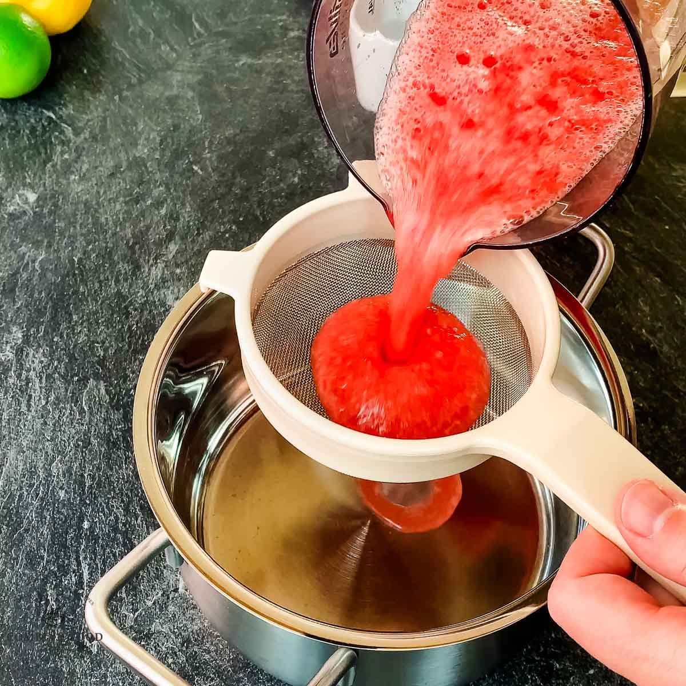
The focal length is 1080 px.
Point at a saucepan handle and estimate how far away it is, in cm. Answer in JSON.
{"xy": [599, 264], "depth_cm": 45.6}
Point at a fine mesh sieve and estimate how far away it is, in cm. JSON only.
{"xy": [376, 277], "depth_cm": 45.0}
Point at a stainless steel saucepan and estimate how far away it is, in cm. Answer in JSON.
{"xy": [320, 527], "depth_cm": 44.2}
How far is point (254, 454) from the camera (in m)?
0.47
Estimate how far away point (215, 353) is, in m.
0.46
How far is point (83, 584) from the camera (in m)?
0.42
